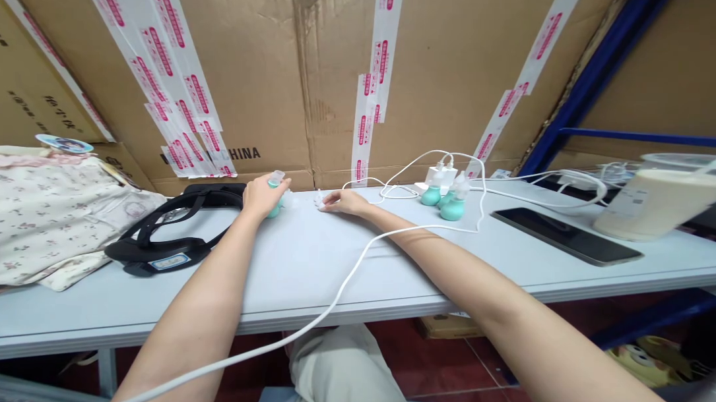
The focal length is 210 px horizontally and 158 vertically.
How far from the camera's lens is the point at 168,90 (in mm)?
337

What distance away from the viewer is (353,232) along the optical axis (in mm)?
379

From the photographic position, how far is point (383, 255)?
1.053 ft

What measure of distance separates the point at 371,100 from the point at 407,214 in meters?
0.329

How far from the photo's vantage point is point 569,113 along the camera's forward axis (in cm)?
57.6

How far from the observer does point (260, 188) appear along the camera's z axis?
323 mm

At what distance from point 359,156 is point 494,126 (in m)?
0.337

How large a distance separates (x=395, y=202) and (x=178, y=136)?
52.0 centimetres

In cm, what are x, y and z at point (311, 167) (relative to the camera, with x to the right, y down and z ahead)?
(-12.2, -11.4, 52.3)

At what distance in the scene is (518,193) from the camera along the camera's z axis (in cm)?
57.8

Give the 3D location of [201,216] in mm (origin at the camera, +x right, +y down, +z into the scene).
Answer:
(-345, 45, 400)

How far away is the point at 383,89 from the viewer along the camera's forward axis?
0.449 meters

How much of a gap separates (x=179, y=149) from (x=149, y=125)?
7.4 centimetres

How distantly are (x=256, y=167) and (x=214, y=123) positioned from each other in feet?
0.492

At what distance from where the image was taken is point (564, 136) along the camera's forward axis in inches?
23.85

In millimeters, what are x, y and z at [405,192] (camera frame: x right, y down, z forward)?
(115, -30, 549)

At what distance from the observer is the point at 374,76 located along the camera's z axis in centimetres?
42.8
